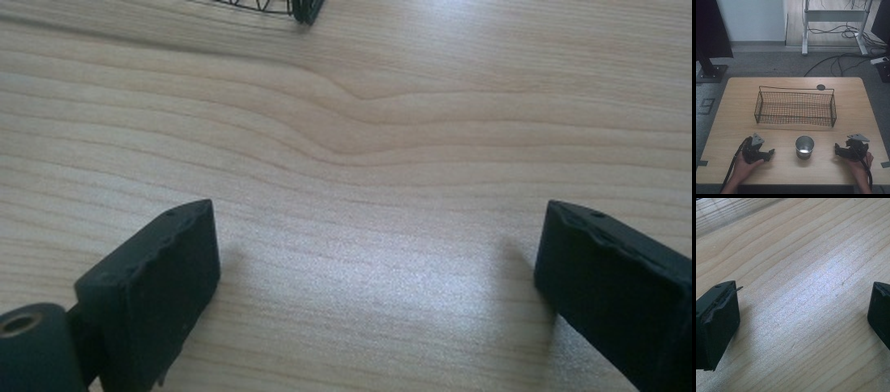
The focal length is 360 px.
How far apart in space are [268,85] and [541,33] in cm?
11.2

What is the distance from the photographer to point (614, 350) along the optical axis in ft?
0.222

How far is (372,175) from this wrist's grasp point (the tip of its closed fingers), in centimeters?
1.5

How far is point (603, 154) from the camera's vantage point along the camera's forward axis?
0.116m

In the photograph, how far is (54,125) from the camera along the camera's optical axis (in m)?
0.122

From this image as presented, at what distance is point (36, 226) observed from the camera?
105mm

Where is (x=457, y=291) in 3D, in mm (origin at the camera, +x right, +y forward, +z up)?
(31, 96, -26)

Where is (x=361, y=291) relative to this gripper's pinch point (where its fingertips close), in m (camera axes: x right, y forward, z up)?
(-0.004, -0.016, -0.017)

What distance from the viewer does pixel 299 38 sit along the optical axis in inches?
5.58

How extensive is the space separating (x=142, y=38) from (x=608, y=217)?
6.61 inches

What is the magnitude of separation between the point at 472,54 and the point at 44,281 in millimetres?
159

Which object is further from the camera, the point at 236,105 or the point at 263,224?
the point at 236,105

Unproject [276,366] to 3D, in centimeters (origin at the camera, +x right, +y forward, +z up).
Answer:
(-1.7, 8.7, -4.2)

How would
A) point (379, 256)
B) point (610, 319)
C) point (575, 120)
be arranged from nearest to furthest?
point (610, 319) < point (379, 256) < point (575, 120)

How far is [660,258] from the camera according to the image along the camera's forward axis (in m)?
0.061

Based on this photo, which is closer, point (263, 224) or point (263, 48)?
point (263, 224)

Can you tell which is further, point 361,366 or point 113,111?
point 113,111

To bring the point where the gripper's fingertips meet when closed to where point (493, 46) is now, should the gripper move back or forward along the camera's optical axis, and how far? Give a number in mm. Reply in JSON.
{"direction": "forward", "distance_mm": 27}

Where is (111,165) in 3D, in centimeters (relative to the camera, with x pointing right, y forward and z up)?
(-7.6, 11.4, 1.0)

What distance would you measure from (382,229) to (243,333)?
0.047m

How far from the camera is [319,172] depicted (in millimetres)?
113

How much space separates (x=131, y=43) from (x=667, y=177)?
0.198 metres

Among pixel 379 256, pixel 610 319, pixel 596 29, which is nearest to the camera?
pixel 610 319

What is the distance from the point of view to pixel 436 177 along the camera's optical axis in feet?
0.368

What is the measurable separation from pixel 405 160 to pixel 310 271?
47 millimetres

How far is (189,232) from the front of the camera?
0.073m

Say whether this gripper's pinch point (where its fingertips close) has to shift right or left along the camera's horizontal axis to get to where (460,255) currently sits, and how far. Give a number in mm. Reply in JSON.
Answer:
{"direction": "right", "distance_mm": 24}
